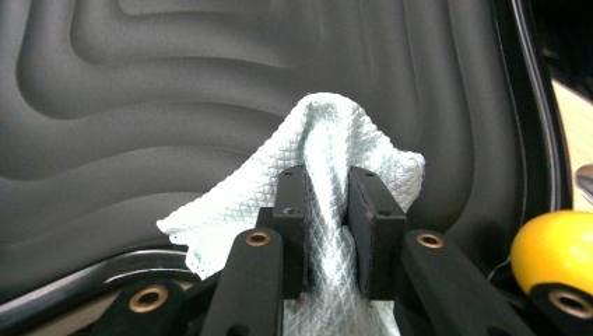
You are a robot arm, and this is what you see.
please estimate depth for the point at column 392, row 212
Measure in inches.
2.8 in
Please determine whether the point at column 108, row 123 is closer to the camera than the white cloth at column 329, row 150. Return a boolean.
false
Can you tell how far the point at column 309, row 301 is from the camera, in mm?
80 mm
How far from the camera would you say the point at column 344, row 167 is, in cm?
9.6 cm
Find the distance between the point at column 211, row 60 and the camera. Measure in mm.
189 mm
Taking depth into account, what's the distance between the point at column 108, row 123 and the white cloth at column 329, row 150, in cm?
13.8 cm
